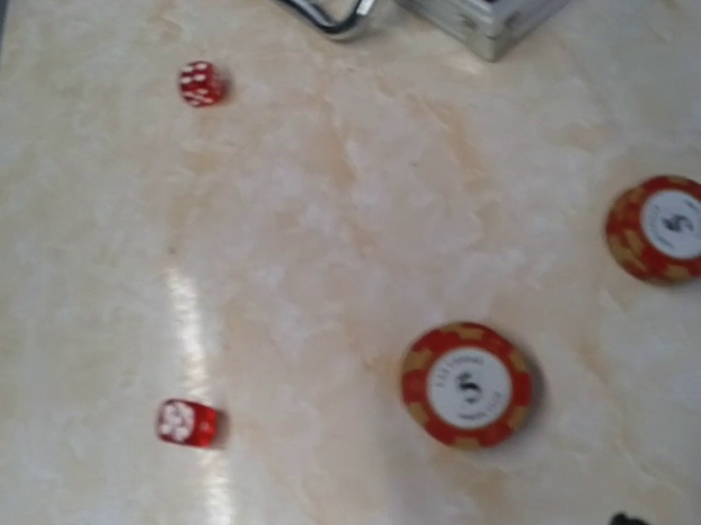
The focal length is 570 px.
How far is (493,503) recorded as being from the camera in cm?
18.0

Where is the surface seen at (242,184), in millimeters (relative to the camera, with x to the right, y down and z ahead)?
(-46, -34, 243)

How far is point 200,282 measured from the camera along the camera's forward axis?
9.01 inches

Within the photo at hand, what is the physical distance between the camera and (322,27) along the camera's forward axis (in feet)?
0.84

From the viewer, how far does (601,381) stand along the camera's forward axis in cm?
18.8

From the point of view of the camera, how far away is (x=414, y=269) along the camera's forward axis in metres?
0.21

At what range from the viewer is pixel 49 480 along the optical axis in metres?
0.21

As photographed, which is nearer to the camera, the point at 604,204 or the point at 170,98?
the point at 604,204

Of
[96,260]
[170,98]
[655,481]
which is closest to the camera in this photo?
[655,481]

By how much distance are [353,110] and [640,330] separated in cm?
14.7

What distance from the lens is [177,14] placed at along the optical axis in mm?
295

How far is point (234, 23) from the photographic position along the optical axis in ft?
0.93

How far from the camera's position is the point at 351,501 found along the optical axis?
18.8 cm

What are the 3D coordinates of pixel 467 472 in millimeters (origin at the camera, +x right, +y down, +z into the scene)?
(39, 71, 185)

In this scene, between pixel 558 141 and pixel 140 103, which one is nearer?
pixel 558 141

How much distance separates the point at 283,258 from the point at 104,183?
10.2 centimetres

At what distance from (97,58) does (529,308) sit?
0.26m

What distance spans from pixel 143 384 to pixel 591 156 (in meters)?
0.20

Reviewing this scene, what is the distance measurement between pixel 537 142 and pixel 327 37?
0.11m

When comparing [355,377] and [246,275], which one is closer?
[355,377]

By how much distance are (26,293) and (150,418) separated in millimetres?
91

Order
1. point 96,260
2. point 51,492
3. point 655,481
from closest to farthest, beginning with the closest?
point 655,481 → point 51,492 → point 96,260

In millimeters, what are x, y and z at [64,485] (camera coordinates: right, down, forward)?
(-114, 89, 206)
